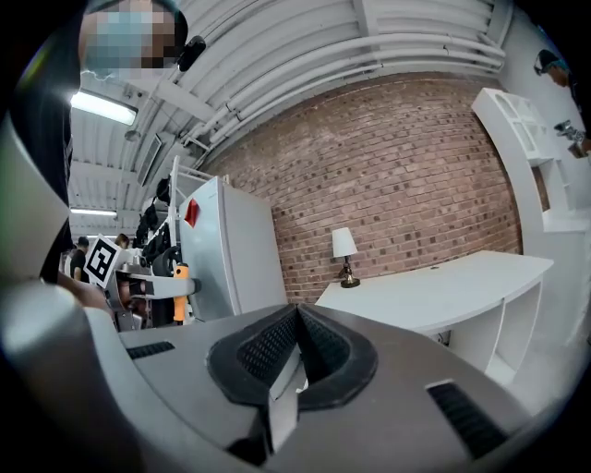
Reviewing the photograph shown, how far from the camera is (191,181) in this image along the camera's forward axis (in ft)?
3.746

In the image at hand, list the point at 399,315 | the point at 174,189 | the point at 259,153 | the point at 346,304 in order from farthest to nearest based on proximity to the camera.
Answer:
the point at 259,153 → the point at 174,189 → the point at 346,304 → the point at 399,315

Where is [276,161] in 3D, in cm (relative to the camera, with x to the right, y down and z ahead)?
(-19.9, -73.1, 131.1)

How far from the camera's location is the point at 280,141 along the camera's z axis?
130.9 centimetres

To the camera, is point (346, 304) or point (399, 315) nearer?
point (399, 315)

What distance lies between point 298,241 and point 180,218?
968 millimetres

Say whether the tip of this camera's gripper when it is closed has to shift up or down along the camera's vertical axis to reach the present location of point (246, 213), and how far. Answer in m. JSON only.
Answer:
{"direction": "up", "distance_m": 0.189}

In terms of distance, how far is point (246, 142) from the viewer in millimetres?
1525

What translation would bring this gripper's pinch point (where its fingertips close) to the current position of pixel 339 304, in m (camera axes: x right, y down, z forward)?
(0.226, 0.306, 0.553)

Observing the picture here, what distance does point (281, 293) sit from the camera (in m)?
1.084

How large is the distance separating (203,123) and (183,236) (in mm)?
1553

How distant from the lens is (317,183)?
3.712 feet

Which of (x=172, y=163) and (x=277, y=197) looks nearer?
(x=277, y=197)

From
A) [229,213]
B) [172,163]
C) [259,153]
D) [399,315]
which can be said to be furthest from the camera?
[172,163]

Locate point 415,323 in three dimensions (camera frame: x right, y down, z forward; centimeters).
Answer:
(38.5, 29.1, 32.9)

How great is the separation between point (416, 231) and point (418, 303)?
0.604 metres

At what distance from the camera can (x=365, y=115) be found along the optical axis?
0.963 metres

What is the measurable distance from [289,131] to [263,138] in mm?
335

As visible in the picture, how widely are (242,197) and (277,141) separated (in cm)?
85.3

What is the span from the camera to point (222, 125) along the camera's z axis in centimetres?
137.4

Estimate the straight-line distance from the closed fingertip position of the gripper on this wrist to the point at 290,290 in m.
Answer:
1.189

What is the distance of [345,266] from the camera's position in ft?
2.978

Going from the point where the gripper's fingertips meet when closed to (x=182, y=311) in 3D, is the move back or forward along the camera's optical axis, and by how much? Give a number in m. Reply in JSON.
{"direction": "forward", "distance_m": 0.069}

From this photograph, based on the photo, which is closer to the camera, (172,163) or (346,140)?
(346,140)

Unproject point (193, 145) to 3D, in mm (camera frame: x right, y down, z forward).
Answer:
(-1472, -1268, 1547)

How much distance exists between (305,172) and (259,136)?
0.834 meters

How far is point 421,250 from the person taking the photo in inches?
31.33
